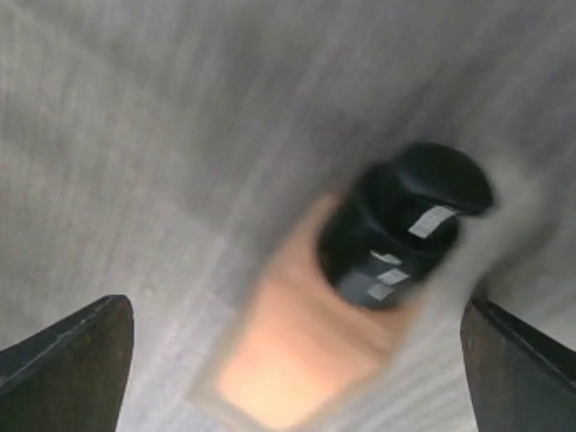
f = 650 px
**Question:** Which one's nearer, the spot at (x=353, y=202) or the spot at (x=176, y=136)?
**Answer:** The spot at (x=353, y=202)

**Question:** Which of the spot at (x=264, y=422) and the bottle at (x=321, y=323) is at the front, depth-wise?
**Answer:** The bottle at (x=321, y=323)

**Question:** depth check: the spot at (x=22, y=230) vs the spot at (x=308, y=318), which is farther
**Answer:** The spot at (x=22, y=230)

**Question:** From the camera, how far is the spot at (x=110, y=38)?
**Answer:** 15.2cm

**Question:** camera to the spot at (x=288, y=422) distance pls
**Answer:** 15.7cm

**Question:** I'm wondering how far the bottle at (x=321, y=323) is from the spot at (x=110, y=38).
**Answer:** 8.2cm

